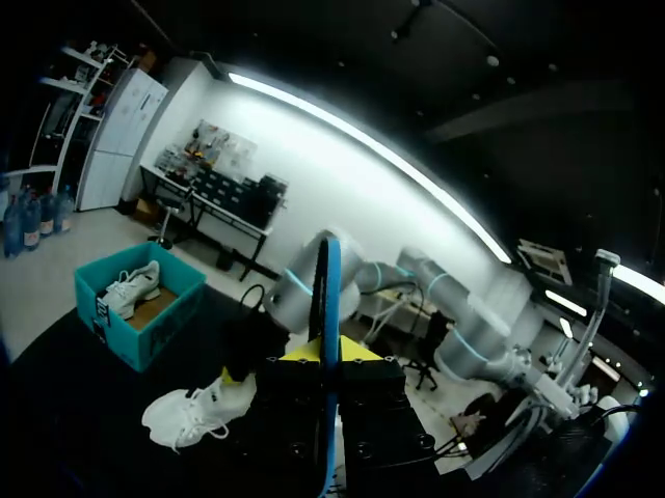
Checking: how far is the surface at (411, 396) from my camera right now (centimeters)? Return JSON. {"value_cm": 212.1}
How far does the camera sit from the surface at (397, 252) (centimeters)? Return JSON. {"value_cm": 339.2}
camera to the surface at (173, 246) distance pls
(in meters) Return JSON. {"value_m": 2.363}
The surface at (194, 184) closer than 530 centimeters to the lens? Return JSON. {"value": true}
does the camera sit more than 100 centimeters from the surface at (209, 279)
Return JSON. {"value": true}
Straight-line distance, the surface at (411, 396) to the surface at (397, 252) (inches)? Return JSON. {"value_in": 85.2}
